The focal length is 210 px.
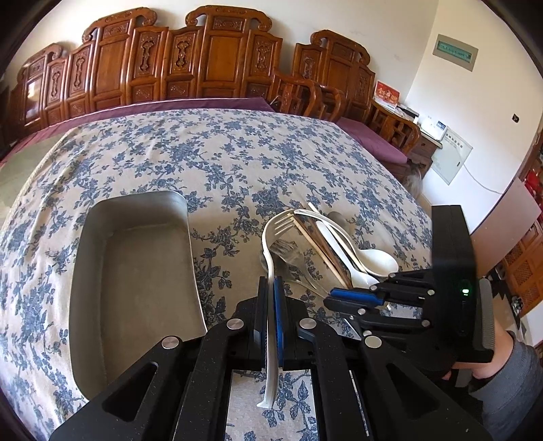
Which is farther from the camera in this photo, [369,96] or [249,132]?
[369,96]

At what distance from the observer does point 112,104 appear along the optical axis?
0.795m

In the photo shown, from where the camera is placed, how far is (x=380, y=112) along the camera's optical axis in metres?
1.222

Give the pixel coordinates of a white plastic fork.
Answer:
(267, 243)

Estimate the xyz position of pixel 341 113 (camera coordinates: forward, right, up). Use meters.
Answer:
(0.768, 0.304, 0.511)

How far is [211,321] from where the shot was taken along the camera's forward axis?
0.604 feet

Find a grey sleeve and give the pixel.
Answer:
[509, 397]

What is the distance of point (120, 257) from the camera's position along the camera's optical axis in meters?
0.197

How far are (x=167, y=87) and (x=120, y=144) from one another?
873 millimetres

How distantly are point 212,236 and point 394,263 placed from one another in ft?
0.822

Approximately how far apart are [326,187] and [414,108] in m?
1.928

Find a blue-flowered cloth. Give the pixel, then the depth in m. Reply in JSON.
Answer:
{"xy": [210, 153], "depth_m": 0.377}

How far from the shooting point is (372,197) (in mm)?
403

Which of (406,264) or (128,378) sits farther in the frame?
(406,264)

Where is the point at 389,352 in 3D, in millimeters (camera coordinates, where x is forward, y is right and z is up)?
(56, 42, -43)

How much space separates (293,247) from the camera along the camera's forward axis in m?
0.264

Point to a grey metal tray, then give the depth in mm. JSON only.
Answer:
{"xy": [136, 282], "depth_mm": 186}

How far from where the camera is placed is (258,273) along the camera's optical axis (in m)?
0.231

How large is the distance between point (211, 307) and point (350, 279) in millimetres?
174

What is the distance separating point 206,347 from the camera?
0.216 feet

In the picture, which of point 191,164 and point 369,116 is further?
point 369,116
